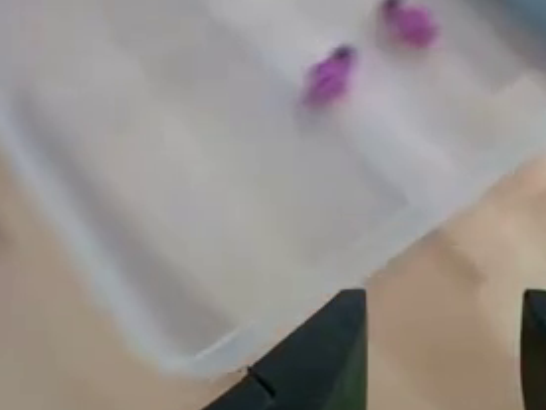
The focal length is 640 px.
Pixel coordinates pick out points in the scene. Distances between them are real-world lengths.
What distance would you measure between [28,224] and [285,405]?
0.249m

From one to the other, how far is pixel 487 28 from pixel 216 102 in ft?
0.498

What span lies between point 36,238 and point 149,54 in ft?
0.347

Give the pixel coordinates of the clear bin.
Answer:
(262, 123)

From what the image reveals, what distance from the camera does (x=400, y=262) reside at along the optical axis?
281 millimetres

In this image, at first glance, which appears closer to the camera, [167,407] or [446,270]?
[167,407]

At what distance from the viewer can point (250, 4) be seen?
350 mm

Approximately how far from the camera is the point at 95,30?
0.343 metres

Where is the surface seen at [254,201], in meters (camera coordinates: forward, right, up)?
(0.296, -0.007, 0.002)

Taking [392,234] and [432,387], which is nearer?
[432,387]

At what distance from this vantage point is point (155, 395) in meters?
0.258

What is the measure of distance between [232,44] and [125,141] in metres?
0.074

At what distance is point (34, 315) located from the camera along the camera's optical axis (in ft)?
0.903

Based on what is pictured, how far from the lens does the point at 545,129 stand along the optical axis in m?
0.306

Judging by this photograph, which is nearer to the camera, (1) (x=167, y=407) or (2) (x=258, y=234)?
(1) (x=167, y=407)

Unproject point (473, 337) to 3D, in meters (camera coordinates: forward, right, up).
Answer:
(0.263, 0.085, -0.057)

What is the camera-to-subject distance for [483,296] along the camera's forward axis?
272mm

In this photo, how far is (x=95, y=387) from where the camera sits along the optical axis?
0.855 feet
